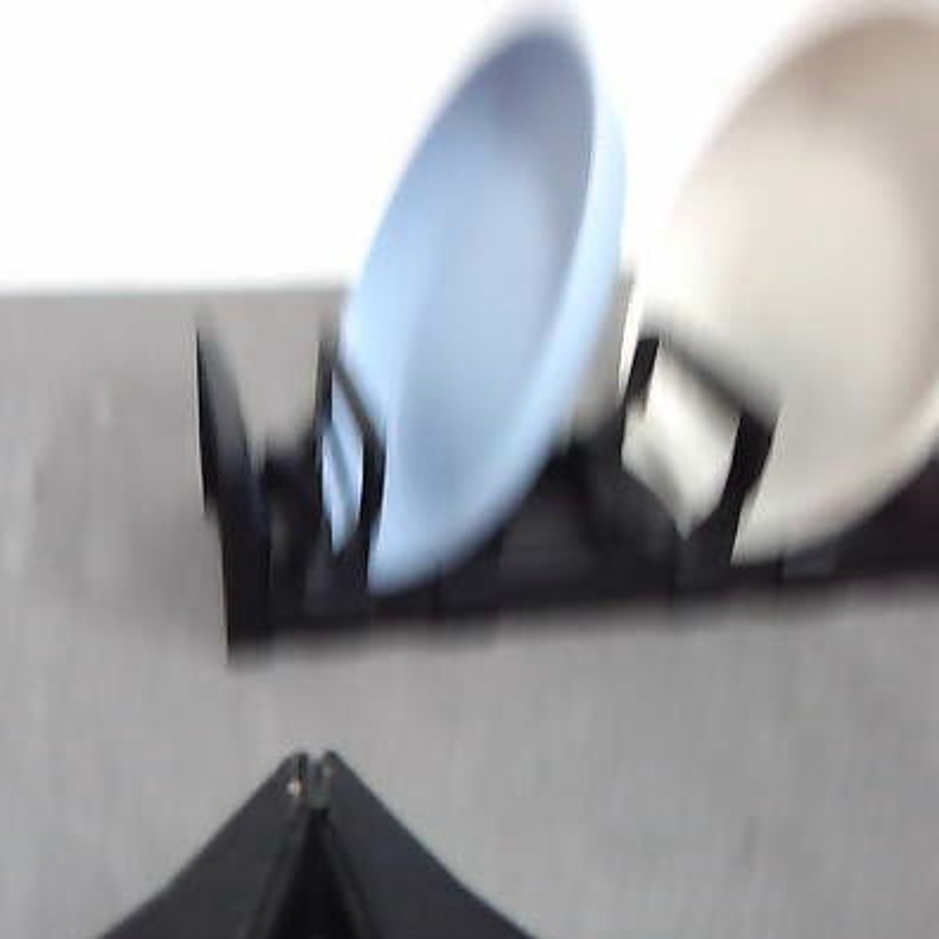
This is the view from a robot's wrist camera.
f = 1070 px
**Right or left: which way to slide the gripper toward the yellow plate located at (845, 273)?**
Right

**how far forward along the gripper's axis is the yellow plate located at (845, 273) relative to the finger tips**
Around 331 millimetres

